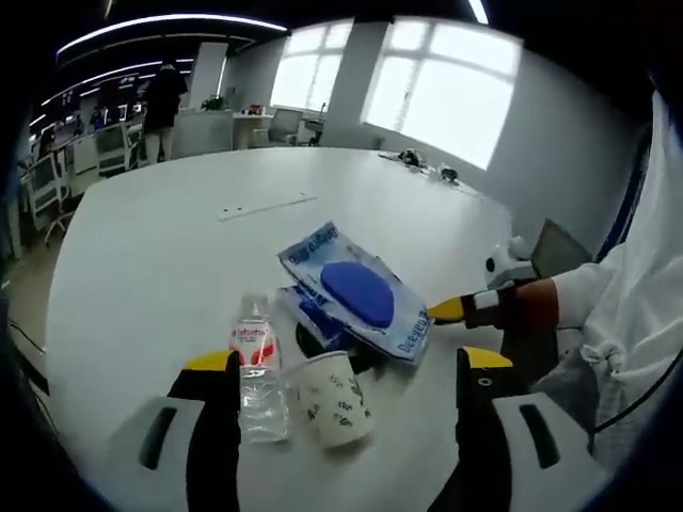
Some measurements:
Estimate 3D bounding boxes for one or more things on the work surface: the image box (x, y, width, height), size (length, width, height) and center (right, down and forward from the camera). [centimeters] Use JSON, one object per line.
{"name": "white paper cup", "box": [289, 351, 83, 97], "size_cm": [7.9, 5.2, 7.1], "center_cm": [-1.3, 14.0, 17.4]}

